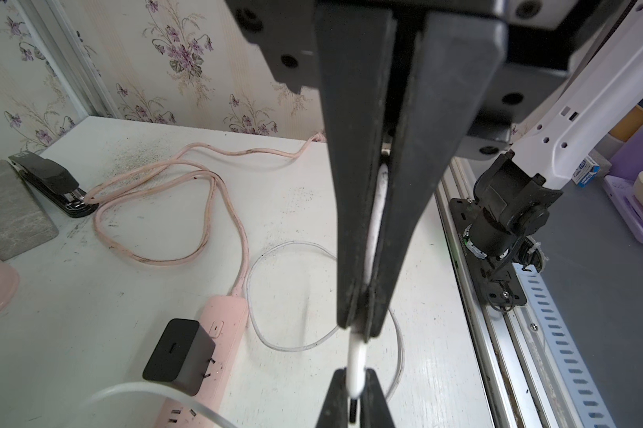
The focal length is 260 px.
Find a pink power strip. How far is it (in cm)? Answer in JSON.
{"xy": [220, 337], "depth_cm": 28.0}
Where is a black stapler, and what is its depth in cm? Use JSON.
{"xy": [53, 183], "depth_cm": 35.2}
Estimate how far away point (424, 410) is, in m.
0.287
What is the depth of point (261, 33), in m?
0.077
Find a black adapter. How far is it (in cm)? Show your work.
Position in the image: (177, 354)
Edge pixels: (156, 344), (208, 364)
Size in the image = √((208 - 156)² + (364 - 344)²) = 56 px
Physical size ≈ 5.0 cm
Distance from the camera = focal length · physical size / size in the image = 260 · 5.0 / 56 = 23.2 cm
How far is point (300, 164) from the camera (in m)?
0.519
